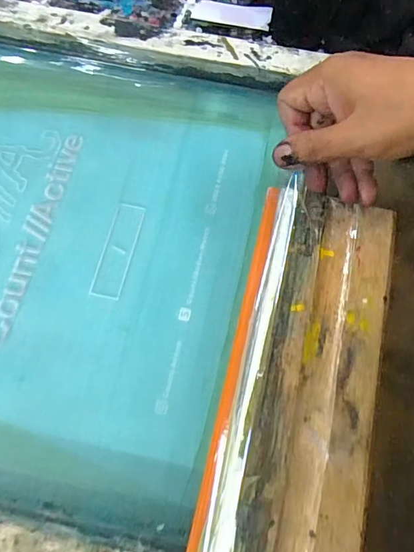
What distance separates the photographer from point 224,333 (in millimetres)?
359

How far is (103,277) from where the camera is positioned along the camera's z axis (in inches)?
14.64

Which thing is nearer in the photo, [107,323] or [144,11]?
[107,323]

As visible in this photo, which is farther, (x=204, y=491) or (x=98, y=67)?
(x=98, y=67)

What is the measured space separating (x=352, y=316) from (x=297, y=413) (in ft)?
0.226

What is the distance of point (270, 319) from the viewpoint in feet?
1.012

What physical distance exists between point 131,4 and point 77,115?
0.141 meters

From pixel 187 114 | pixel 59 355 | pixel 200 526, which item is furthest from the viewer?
pixel 187 114

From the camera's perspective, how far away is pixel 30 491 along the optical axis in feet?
1.068

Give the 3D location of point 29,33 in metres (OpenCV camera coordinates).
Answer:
(-0.162, -0.221, 0.396)

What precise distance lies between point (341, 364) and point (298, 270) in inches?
2.56

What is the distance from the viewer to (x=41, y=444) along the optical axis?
33.9 cm

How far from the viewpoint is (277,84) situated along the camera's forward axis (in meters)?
0.382

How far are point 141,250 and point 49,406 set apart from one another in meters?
0.123

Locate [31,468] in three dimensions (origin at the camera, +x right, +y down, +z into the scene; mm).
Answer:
(-109, 117, 332)

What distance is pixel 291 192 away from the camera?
325 mm

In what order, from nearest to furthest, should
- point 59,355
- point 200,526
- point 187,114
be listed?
1. point 200,526
2. point 59,355
3. point 187,114

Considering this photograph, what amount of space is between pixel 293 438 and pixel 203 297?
118 mm

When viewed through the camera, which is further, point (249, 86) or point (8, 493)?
point (249, 86)

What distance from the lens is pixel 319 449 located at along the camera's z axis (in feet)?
0.967

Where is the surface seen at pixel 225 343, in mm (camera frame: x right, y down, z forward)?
(16, 47, 358)

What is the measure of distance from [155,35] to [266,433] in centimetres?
33.1

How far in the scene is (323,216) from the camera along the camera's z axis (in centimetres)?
32.2
